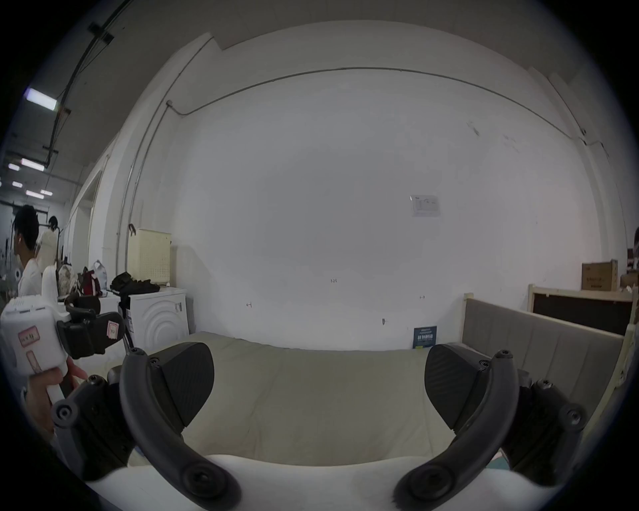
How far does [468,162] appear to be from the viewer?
1.126 m

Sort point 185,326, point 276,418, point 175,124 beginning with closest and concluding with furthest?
1. point 276,418
2. point 185,326
3. point 175,124

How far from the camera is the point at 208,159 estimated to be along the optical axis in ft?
5.100

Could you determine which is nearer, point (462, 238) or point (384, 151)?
point (462, 238)

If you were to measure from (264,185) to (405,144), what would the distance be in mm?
1179

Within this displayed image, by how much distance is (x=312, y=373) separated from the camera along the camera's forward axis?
2.752ft

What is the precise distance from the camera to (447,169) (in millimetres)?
1159

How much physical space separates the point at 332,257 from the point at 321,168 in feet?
2.225

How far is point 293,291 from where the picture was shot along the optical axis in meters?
1.291

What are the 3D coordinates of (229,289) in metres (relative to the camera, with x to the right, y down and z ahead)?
(-0.717, 0.271, 1.388)

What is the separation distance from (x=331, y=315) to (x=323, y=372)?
42.8 centimetres

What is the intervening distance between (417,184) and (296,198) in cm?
90.6

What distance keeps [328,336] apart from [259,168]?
1.421 m

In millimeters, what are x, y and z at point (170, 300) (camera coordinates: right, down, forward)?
(-1164, 347, 1156)

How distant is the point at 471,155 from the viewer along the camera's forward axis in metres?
1.122

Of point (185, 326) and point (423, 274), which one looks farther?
point (185, 326)

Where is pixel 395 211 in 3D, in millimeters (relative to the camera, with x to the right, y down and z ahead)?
(523, -307, 1213)

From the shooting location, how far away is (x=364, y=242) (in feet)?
4.053

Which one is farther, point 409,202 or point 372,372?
point 409,202

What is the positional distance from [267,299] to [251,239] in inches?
18.40

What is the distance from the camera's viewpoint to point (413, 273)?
116.3 cm

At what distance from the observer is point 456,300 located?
3.556 ft

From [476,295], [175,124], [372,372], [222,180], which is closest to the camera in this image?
[372,372]
